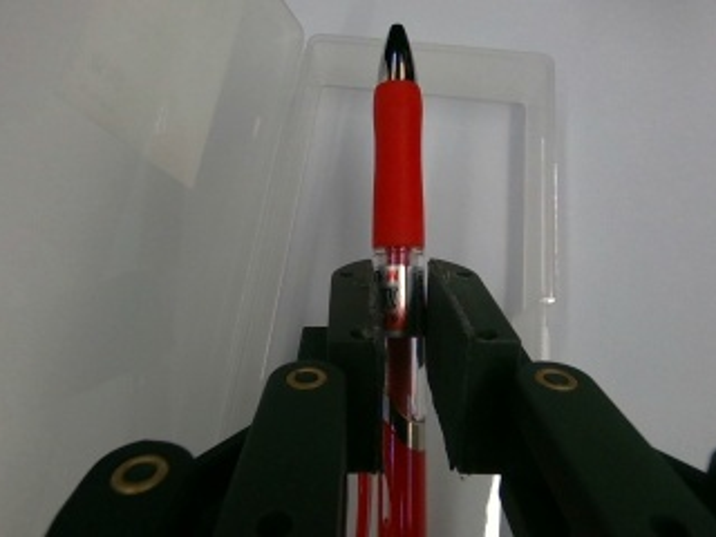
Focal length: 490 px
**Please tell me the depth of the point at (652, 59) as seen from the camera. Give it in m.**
around 0.163 m

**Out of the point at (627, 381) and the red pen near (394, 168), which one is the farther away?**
the point at (627, 381)

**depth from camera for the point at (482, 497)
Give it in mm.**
around 118 mm

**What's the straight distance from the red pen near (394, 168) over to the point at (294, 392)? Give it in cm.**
around 4.9 cm

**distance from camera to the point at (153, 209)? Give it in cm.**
around 11.0 cm

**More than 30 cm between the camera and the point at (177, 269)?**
no

